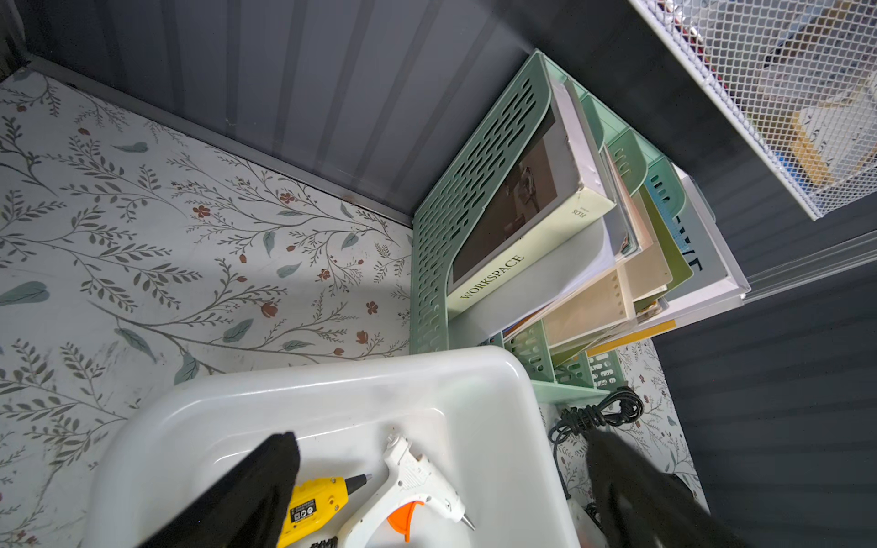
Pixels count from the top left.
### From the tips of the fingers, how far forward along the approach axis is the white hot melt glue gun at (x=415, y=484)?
12.5 cm.

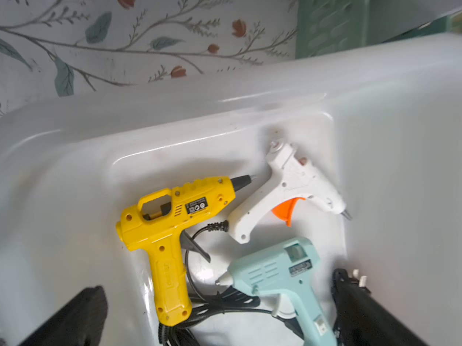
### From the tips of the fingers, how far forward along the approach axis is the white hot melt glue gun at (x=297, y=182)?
15.1 cm.

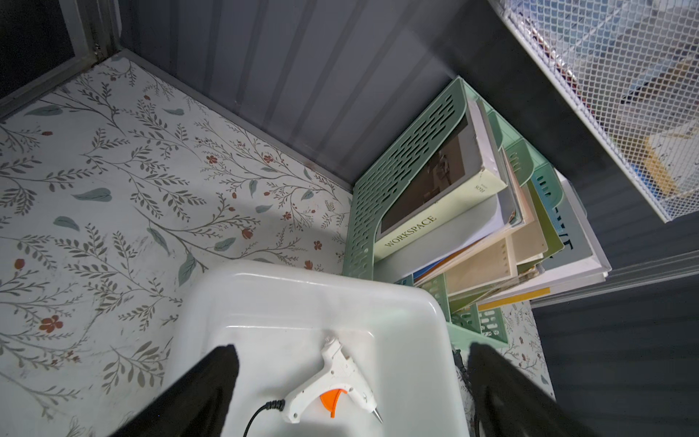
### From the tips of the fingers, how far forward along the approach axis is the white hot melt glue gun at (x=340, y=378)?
13.9 cm.

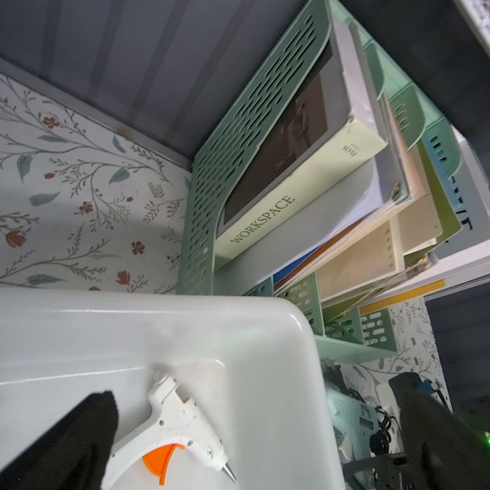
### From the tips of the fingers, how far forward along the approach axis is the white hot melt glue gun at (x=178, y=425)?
12.0 cm.

